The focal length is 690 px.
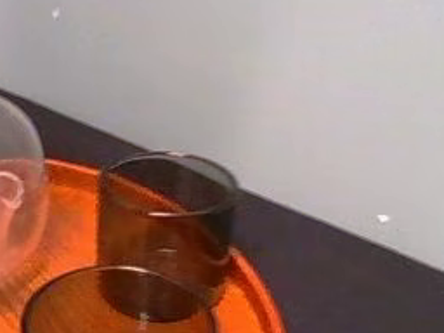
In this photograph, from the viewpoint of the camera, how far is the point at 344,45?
41.7 cm

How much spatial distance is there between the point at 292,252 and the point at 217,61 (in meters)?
0.14

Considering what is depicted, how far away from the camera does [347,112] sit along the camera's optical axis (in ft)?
1.40

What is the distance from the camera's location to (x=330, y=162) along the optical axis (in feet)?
1.45

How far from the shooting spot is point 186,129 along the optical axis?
502mm

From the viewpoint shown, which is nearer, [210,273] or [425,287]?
[210,273]

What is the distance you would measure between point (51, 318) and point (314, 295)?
0.17 meters

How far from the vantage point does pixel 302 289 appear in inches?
14.44

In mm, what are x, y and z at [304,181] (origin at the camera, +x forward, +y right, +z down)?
(455, 52, 11)

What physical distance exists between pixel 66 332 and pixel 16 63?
15.76 inches

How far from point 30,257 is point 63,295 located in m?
0.12

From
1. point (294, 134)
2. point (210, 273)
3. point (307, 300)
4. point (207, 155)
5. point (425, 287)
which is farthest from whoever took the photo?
point (207, 155)

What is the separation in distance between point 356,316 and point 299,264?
5.2 cm

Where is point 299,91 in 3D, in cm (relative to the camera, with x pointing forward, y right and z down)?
(44.1, 4.6, -4.5)

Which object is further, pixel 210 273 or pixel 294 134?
pixel 294 134

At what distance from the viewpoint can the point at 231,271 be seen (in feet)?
1.16

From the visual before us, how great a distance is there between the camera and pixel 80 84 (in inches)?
21.83

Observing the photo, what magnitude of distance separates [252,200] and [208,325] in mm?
238

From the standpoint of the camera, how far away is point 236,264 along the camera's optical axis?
1.140ft

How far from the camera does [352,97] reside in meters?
0.42

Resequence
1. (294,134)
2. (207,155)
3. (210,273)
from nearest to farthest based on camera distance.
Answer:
(210,273), (294,134), (207,155)

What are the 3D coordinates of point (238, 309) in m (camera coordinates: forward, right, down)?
(0.333, 0.008, 0.070)
